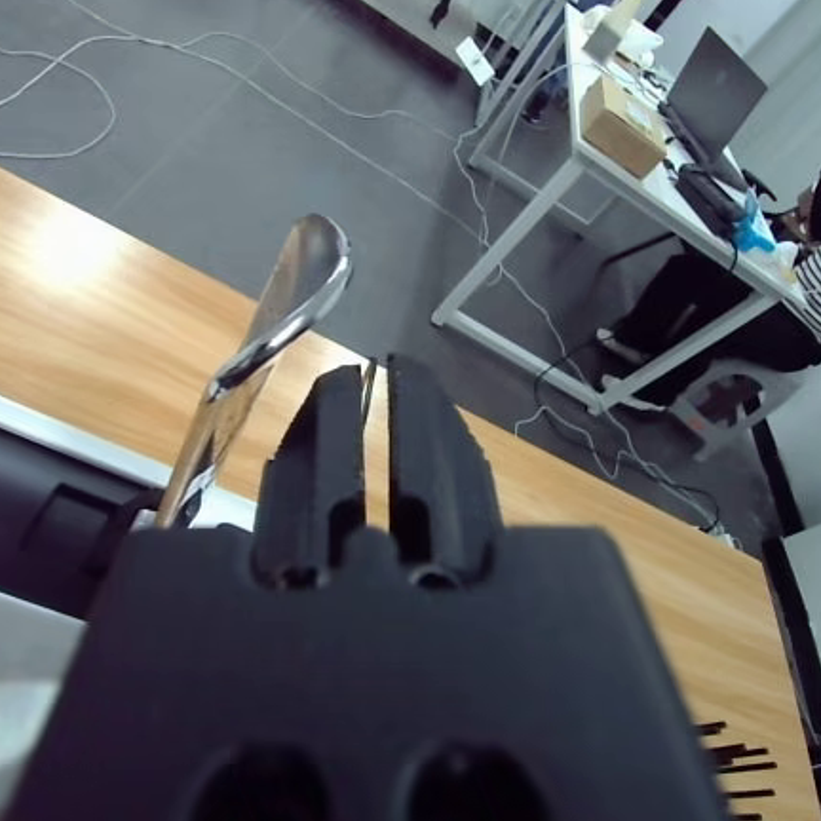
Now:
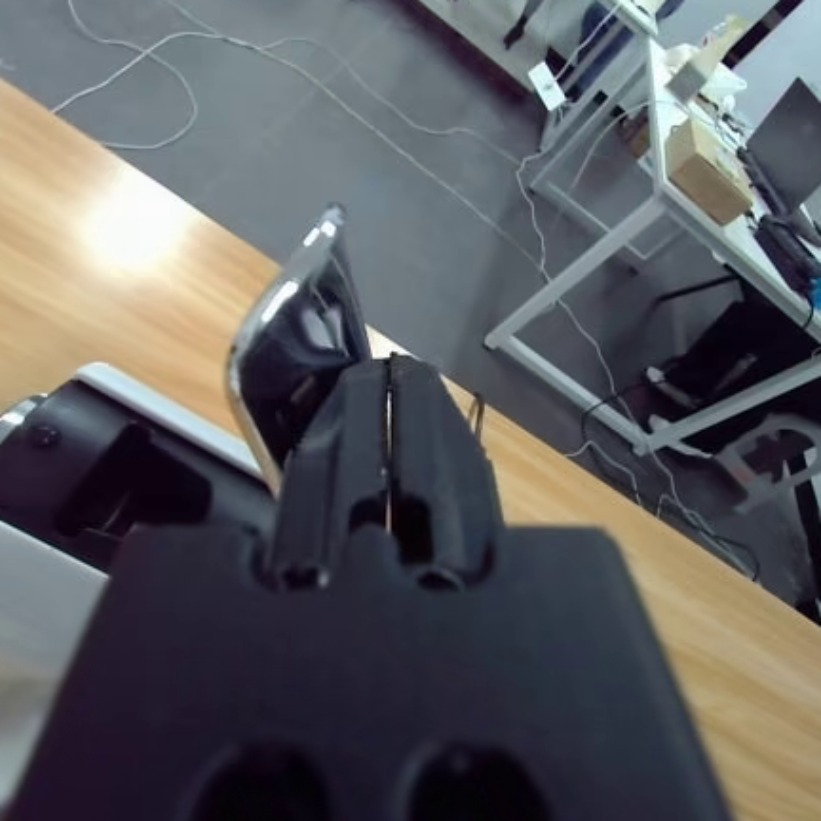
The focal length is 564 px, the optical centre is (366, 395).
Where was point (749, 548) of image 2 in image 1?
[711, 493]
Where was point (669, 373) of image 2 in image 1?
[618, 332]
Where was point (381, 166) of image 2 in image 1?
[312, 154]
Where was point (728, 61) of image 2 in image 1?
[653, 21]
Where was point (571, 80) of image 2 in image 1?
[501, 54]
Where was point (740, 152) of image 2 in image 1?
[661, 107]
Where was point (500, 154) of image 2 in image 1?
[436, 133]
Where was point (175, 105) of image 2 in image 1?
[93, 110]
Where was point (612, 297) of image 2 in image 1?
[561, 265]
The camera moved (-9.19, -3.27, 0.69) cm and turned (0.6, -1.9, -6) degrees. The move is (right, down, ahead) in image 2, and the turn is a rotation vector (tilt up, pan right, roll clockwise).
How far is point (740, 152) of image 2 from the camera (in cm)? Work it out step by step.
Same point in image 1: (661, 107)
Lens distortion: small
With the camera's turn undone = (661, 107) rotated by (-0.6, 1.9, 6) degrees = (712, 143)
Disparity in x = 712 - 740 = -28 px
Pixels from centre = 712 - 366 = 346 px
Depth = (focal length * move right - pixels from centre * move ahead) / disparity = (564 * (-9.19) - 346 * 0.69) / (-28) = (-5183.16 - 238.74) / (-28) = -5421.9 / (-28) = 193.6 cm
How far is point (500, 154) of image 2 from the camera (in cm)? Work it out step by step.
Same point in image 1: (436, 133)
Lens distortion: small
With the camera's turn undone = (436, 133) rotated by (-0.6, 1.9, 6) degrees = (481, 148)
Disparity in x = 481 - 500 = -19 px
Pixels from centre = 481 - 366 = 115 px
Depth = (focal length * move right - pixels from centre * move ahead) / disparity = (564 * (-9.19) - 115 * 0.69) / (-19) = (-5183.16 - 79.35) / (-19) = -5262.51 / (-19) = 277.0 cm
